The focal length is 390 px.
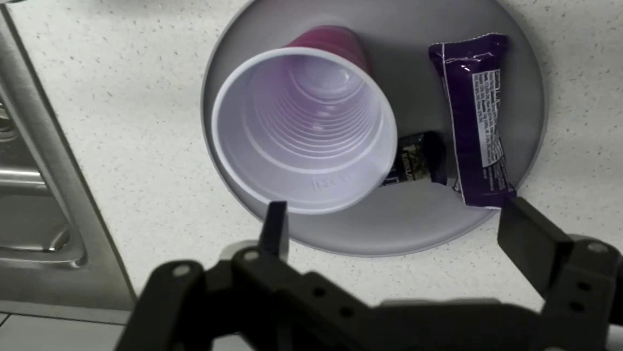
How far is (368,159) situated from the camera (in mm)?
224

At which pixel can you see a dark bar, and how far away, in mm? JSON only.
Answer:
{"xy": [417, 162], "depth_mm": 313}

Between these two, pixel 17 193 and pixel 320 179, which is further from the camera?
pixel 17 193

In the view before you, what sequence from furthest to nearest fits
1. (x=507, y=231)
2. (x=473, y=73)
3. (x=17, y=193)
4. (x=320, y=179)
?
(x=17, y=193) > (x=473, y=73) > (x=320, y=179) > (x=507, y=231)

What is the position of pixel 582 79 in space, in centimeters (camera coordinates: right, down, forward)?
(19.4, -6.9, 27.9)

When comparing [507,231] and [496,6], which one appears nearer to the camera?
[507,231]

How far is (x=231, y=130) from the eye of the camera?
8.38 inches

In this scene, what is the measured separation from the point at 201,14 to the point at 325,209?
6.86 inches

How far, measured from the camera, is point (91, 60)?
1.051 feet

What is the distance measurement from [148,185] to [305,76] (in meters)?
0.201

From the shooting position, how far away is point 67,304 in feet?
1.770

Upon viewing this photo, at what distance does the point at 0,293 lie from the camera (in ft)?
1.787

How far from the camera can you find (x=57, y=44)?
0.316 metres

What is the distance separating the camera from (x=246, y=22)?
0.900ft

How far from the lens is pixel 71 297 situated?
0.527 meters

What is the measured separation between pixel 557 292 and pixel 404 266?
33.9 cm

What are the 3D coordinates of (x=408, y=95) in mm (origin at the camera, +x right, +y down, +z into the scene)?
(74, -61, 299)

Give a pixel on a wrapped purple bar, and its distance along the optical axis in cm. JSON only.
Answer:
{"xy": [467, 115], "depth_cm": 27.4}

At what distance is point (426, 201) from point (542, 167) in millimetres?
98
